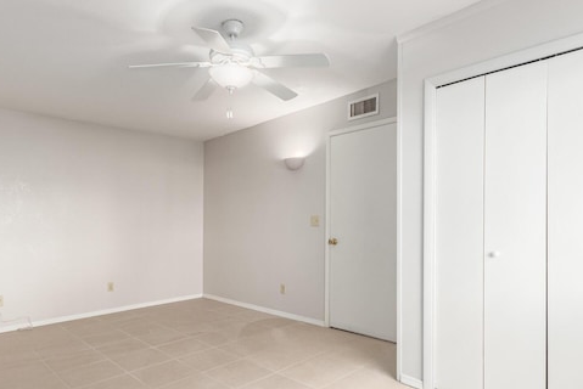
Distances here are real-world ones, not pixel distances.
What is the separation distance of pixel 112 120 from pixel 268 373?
3.64 meters

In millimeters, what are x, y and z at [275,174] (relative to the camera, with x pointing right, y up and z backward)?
(-223, 249, -4778)

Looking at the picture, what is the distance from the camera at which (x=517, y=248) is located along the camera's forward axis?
230cm

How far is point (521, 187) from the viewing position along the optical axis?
91.0 inches

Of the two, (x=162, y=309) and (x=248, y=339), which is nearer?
(x=248, y=339)

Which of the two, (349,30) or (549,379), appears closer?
(549,379)

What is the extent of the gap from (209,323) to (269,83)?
9.33ft

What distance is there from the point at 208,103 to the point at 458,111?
2.52m

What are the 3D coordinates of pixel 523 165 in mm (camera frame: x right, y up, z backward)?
(1347, 157, -2313)

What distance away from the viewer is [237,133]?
17.4ft

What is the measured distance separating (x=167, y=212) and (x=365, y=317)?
320 centimetres

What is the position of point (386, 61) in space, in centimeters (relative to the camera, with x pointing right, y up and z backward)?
(77, 110, -324)

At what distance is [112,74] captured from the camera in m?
3.19

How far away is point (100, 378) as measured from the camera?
2.56 m

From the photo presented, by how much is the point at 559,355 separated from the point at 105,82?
394cm

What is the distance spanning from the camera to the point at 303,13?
2.45 meters

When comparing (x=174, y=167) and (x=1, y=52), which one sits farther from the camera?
(x=174, y=167)

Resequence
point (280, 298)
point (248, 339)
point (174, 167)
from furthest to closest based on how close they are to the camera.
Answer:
1. point (174, 167)
2. point (280, 298)
3. point (248, 339)

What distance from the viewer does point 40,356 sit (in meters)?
2.96

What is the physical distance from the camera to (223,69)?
2.31 metres

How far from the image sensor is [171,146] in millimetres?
5434

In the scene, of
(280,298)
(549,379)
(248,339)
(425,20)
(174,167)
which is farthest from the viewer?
(174,167)

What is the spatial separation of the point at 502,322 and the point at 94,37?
328 centimetres
